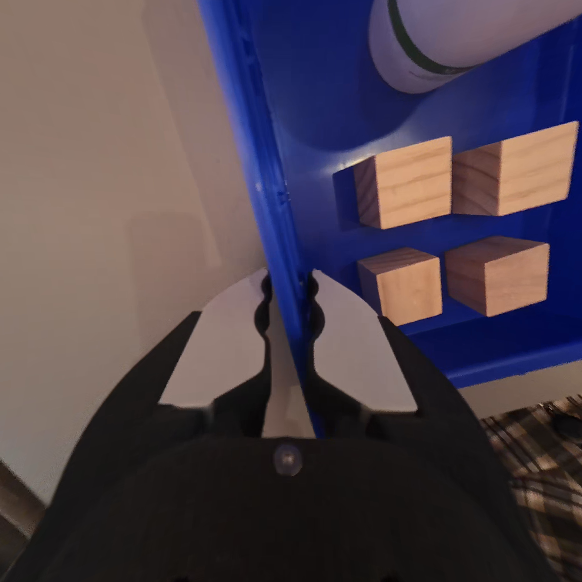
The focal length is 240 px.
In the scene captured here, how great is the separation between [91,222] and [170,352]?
145 mm

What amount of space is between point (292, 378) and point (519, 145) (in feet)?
0.697

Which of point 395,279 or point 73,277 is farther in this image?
point 73,277

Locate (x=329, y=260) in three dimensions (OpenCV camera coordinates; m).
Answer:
(0.028, -0.022, 0.181)

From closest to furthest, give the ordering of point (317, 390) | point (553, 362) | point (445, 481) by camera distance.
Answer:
point (445, 481)
point (317, 390)
point (553, 362)

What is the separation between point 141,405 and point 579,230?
263 mm

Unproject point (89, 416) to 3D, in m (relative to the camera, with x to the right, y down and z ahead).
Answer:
(-0.178, 0.110, 0.216)

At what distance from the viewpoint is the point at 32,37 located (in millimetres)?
130

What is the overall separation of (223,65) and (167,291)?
0.149m

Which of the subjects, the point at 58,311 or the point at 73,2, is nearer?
the point at 73,2

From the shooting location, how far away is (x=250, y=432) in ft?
0.734

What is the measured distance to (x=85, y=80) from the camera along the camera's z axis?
138mm

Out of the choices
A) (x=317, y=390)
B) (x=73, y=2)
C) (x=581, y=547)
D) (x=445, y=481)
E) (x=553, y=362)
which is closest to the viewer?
(x=445, y=481)

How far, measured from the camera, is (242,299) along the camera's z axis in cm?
10.1

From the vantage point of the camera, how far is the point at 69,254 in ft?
0.555

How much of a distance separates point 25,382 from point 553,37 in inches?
17.18

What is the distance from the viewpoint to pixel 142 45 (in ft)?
0.442

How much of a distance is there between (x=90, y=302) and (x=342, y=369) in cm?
19.8

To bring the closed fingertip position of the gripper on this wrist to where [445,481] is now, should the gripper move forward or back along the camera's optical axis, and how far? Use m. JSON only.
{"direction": "back", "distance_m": 0.097}

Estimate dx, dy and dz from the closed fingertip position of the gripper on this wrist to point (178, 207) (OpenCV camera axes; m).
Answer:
(-0.075, -0.046, 0.020)

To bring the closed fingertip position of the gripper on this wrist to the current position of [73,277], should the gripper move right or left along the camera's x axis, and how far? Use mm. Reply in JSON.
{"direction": "left", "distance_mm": 154}

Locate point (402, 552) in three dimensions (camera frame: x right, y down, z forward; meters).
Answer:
(0.018, 0.041, 0.039)

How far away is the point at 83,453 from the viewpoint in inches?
2.07

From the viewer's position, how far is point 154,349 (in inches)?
3.05

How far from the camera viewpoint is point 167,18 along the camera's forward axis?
132 millimetres

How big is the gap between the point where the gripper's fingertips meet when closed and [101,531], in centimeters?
11.9

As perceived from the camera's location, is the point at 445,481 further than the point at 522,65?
No
